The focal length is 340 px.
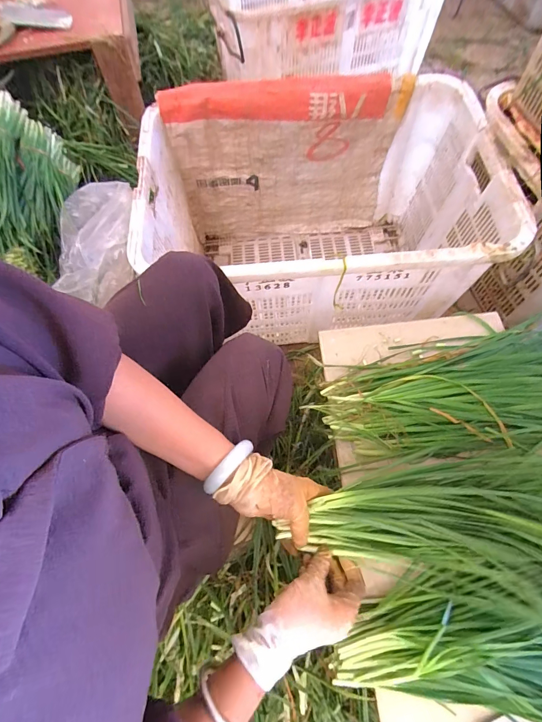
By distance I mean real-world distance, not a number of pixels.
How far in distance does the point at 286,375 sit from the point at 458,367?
0.289 metres

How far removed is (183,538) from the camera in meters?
0.363

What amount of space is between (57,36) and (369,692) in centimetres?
162.5

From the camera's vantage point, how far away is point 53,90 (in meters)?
1.041

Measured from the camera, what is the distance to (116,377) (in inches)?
12.78

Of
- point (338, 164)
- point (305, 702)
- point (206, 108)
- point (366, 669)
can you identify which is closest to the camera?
point (366, 669)

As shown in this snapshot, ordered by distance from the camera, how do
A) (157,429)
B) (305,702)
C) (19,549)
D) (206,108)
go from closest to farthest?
1. (19,549)
2. (157,429)
3. (305,702)
4. (206,108)

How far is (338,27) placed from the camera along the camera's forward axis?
1.011 m

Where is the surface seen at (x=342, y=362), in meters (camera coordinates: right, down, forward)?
(0.125, 0.003, 0.599)

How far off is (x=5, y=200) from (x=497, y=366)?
1.090 metres

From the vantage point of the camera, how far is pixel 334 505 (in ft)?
1.263

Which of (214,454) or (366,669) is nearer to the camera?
(214,454)

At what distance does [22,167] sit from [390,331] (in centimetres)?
99.0

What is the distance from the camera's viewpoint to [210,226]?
3.316 ft

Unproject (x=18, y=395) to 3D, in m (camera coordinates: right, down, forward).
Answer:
(-0.142, 0.020, 0.195)

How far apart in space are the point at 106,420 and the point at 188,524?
0.147m

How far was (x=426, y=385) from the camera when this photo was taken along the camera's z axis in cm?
52.5

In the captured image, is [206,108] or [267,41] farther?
[267,41]

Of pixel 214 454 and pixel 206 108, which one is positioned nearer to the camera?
pixel 214 454

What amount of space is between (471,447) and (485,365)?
0.433ft

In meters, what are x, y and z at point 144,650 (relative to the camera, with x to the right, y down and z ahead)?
(-0.081, 0.186, 0.219)

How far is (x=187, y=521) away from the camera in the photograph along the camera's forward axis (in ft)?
1.222

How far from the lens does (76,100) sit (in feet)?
3.309
